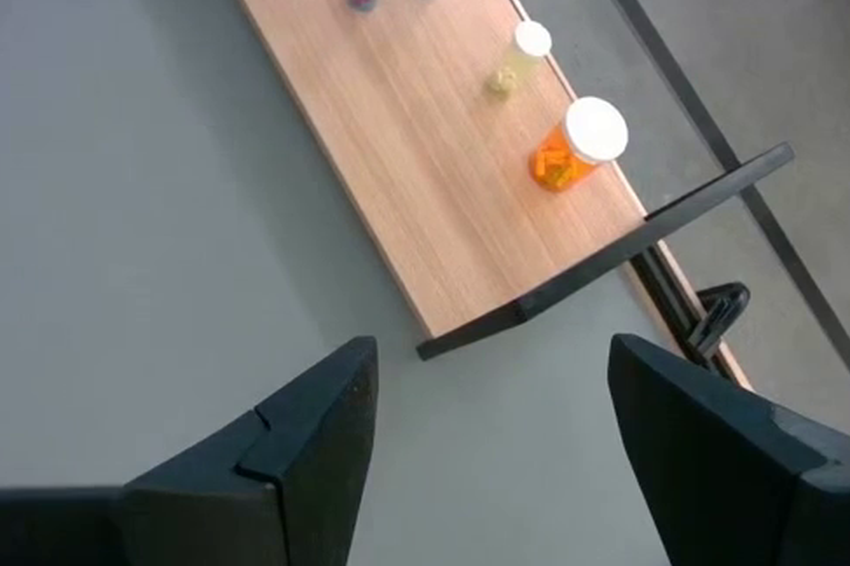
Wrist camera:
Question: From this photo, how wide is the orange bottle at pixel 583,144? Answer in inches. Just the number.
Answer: 1.5

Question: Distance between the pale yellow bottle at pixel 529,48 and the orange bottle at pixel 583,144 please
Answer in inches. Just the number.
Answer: 3.0

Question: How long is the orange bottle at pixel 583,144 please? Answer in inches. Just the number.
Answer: 2.9

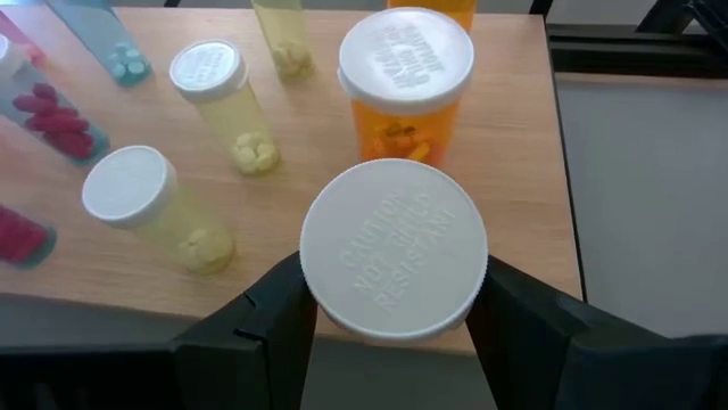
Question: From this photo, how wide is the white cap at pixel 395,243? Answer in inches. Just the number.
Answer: 1.7

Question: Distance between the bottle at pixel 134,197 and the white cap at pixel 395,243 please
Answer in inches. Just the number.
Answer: 3.0

